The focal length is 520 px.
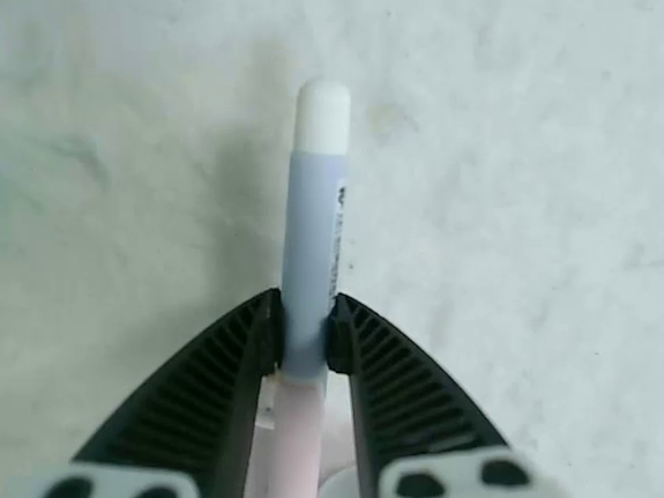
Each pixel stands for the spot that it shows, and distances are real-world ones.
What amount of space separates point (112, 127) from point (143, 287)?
4.3 cm

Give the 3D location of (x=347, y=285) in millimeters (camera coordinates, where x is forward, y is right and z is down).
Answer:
(148, 4, 11)

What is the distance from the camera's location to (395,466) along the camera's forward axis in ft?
0.257

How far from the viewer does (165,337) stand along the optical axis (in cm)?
14.2

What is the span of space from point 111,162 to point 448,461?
113mm

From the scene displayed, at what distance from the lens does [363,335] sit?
11.8cm

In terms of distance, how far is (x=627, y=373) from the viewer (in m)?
0.159

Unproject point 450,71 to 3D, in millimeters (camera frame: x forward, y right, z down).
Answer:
(152, 35, -52)

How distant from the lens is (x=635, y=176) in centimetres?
15.9

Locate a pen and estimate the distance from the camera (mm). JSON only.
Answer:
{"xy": [310, 207], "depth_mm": 122}

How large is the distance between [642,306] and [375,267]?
8.4 cm

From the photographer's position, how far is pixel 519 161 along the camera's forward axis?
15.5 centimetres

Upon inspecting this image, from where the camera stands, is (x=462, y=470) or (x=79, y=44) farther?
(x=79, y=44)

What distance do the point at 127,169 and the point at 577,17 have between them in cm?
13.8

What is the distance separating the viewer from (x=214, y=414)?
3.65 inches

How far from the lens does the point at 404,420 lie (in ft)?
0.297

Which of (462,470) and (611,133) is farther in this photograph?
(611,133)
